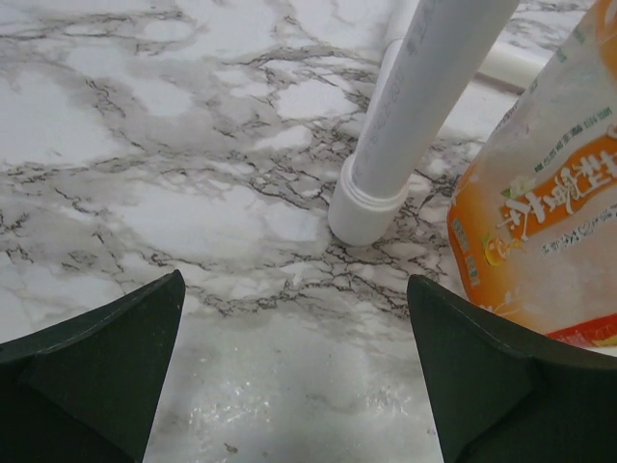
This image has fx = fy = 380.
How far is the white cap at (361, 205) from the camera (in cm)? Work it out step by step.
Actual span ≈ 3.3 cm
Edges: (334, 189), (391, 223)
Span in the image = √((391 - 334)² + (223 - 189)²) = 66 px
Depth = focal length × actual span / span in the image = 380 × 3.3 / 66 = 19.0 cm
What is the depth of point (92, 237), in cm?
19.5
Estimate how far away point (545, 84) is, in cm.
15.9
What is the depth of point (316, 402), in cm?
17.2
